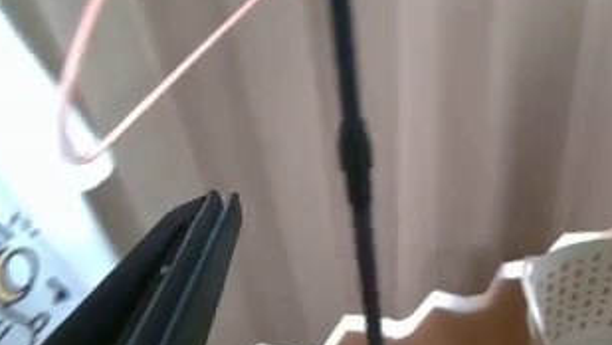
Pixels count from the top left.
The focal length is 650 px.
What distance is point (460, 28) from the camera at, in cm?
around 103.4 centimeters
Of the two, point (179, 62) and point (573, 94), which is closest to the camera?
point (179, 62)
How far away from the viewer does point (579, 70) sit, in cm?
around 114.0 centimeters
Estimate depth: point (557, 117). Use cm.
around 119.6 centimeters
